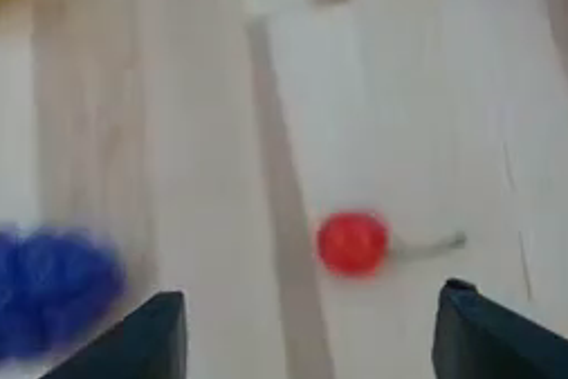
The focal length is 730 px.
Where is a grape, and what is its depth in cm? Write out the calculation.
Pixel: (28, 288)
Opposite edges: (18, 229), (43, 357)
Span in pixels = √((43 - 18)² + (357 - 229)²) = 130 px
Physical span ≈ 4.5 cm
Distance from the camera = focal length · physical span / span in pixels = 730 · 4.5 / 130 = 25.3 cm
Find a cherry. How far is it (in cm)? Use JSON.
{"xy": [351, 241], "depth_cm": 25.2}
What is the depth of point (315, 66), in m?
0.29
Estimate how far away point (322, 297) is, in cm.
26.8
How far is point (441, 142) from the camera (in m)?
0.28
